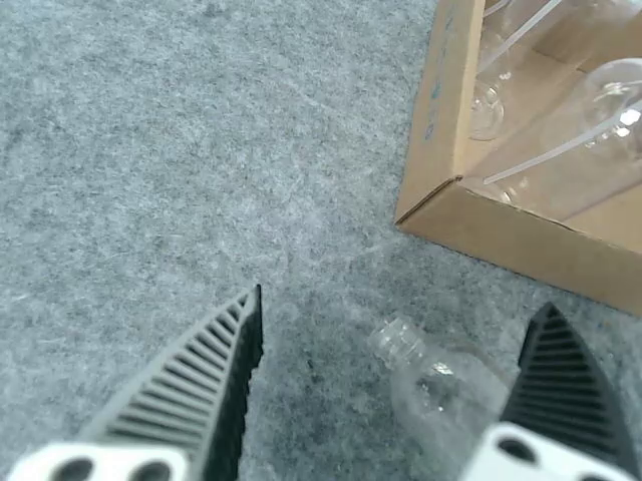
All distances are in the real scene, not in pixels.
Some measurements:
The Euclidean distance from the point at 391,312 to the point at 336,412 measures 4 cm.
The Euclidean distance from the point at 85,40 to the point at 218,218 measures 10 cm.
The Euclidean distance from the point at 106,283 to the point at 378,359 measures 10 cm.
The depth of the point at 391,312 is 18 cm.
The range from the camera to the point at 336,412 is 16 cm.
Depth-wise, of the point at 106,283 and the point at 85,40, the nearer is the point at 106,283.
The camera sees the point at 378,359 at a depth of 17 cm.
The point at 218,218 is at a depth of 18 cm.
